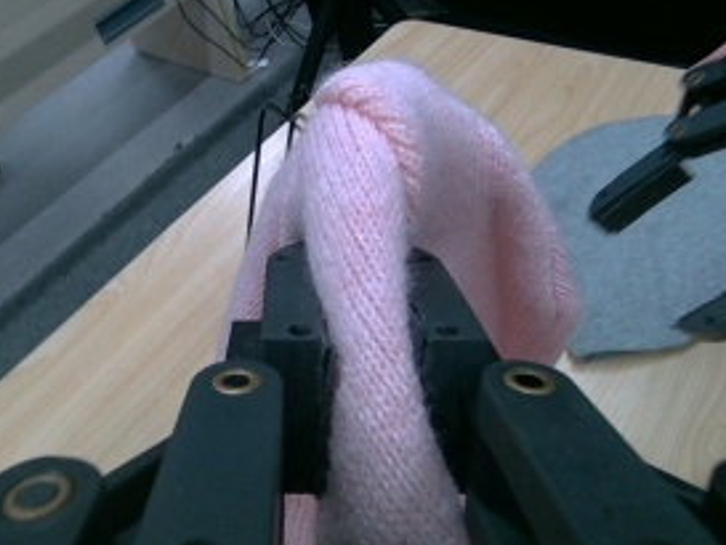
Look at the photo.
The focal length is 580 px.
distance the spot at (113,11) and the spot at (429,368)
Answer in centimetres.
156.0

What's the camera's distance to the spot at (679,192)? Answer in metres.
0.497

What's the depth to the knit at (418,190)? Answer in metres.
0.100

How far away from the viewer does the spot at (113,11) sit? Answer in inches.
53.0

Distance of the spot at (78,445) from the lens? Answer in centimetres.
42.0

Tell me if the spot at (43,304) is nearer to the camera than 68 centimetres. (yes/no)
no

